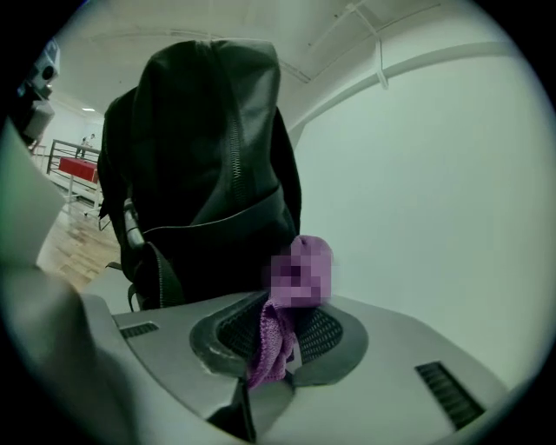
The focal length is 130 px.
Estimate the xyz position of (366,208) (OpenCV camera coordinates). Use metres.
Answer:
(0.362, -0.064, 0.489)

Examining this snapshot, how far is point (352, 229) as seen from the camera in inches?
20.71

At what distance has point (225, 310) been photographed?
6.6 centimetres

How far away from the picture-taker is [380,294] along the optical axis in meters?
0.34

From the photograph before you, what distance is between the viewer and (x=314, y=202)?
82.3 cm

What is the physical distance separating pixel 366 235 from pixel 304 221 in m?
0.44

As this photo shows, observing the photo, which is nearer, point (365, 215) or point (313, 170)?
point (365, 215)

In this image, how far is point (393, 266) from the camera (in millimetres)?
336

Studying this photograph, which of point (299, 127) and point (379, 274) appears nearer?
point (379, 274)

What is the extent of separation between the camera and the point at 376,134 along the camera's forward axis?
490mm

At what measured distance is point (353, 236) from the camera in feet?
1.68

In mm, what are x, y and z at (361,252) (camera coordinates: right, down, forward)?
(321, 115, 458)

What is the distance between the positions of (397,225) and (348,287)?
296 millimetres

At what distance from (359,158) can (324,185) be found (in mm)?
259

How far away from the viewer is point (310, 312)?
3.17 inches

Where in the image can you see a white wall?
(434,173)

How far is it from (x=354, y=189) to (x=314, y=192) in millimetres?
314

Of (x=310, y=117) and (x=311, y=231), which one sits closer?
(x=311, y=231)
